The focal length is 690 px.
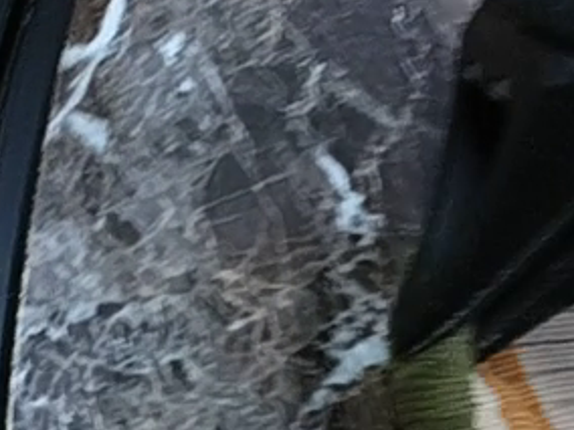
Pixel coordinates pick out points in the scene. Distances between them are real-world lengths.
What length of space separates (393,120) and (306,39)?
40 mm

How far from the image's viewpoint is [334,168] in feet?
0.643

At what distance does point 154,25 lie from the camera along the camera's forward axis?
209mm

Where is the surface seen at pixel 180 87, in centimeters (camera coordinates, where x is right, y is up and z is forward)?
(-3.1, 3.7, 19.8)

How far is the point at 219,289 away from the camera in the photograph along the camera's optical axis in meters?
0.167

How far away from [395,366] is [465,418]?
0.070ft

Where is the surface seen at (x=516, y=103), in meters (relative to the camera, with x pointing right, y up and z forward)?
(0.040, 0.020, 0.116)

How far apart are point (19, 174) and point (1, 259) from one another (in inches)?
0.98

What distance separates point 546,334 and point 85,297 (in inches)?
4.88

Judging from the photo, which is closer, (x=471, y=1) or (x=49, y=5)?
(x=49, y=5)

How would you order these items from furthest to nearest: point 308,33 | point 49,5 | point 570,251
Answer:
point 308,33, point 49,5, point 570,251

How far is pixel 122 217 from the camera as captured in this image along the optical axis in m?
0.170

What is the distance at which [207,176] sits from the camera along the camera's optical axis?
0.183 metres

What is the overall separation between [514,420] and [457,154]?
6.0 centimetres

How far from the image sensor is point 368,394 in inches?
6.36

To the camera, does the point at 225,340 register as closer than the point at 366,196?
Yes

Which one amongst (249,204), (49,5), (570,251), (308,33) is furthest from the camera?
(308,33)

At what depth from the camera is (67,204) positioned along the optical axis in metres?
0.168

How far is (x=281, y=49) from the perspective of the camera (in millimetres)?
217

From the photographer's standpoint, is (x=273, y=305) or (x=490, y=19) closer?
(x=490, y=19)

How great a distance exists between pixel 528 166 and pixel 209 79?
112 millimetres

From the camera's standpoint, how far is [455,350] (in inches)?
5.71

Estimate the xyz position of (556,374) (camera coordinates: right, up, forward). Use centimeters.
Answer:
(7.5, -4.4, 17.8)
